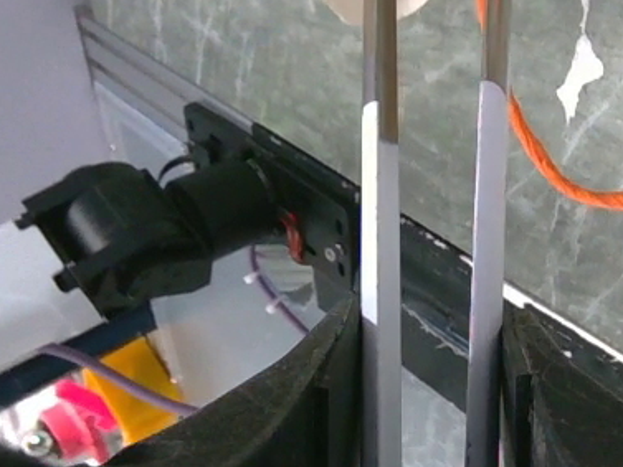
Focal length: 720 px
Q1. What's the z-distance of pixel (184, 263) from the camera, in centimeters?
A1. 45.9 centimeters.

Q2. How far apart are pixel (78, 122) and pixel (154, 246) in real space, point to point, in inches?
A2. 14.1 inches.

